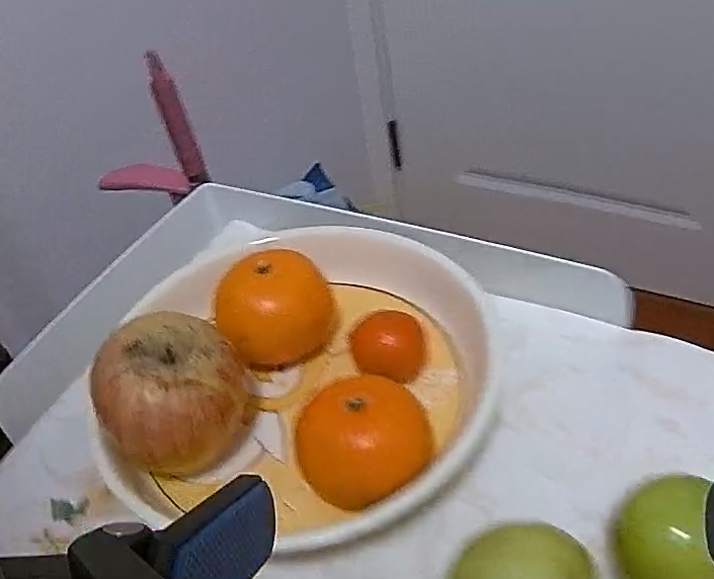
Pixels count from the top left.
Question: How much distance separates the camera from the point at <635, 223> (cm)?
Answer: 136.4 cm

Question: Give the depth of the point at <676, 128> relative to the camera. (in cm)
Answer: 119.5 cm

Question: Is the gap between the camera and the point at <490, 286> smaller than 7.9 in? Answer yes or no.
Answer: No

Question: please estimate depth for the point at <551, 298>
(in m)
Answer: 0.384 m

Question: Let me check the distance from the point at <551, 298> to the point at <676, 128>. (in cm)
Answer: 96.6 cm

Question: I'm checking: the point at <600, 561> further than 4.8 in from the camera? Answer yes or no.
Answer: Yes

